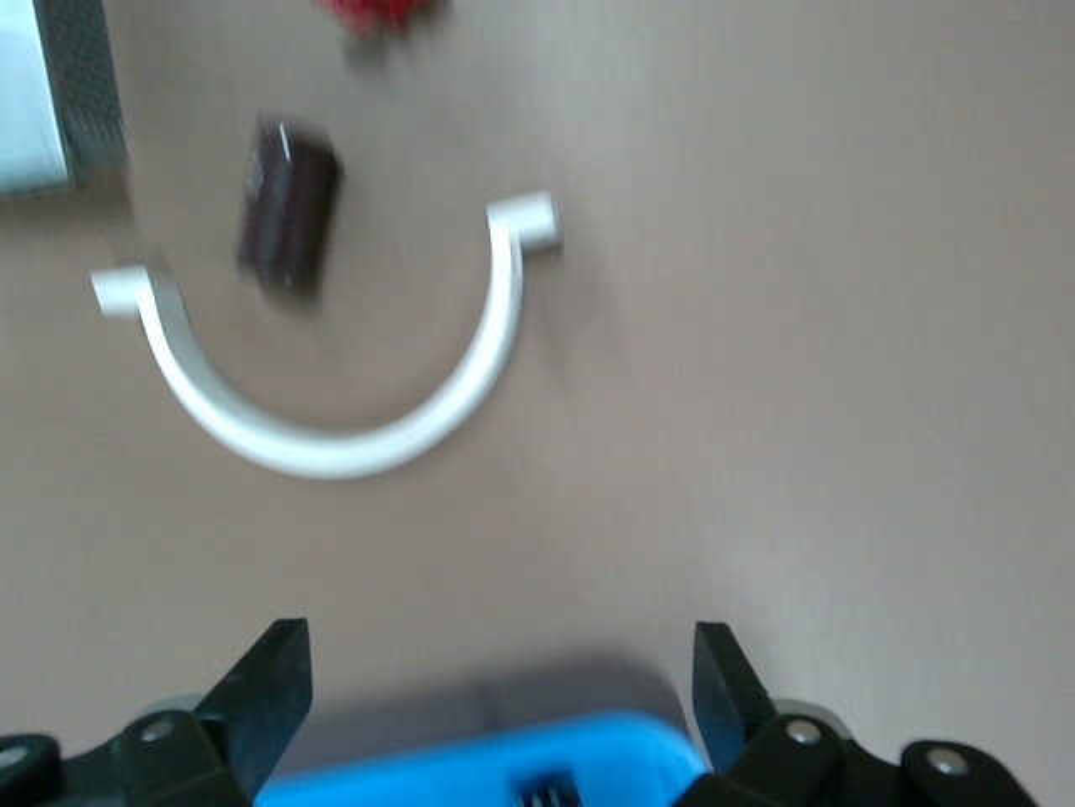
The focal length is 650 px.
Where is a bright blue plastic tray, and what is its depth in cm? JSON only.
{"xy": [625, 760], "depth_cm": 29.7}
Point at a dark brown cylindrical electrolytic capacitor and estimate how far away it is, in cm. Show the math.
Pixel: (293, 177)
Edges: (269, 287), (303, 128)
Size in pixels = sqrt((303 - 269)^2 + (287 - 128)^2) = 163 px
Real size ≈ 6.6 cm
Distance from the camera = focal length * real size / size in pixels = 650 * 6.6 / 163 = 26.3 cm
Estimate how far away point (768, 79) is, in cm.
25.9
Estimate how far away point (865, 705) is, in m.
0.29
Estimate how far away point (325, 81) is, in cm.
27.7
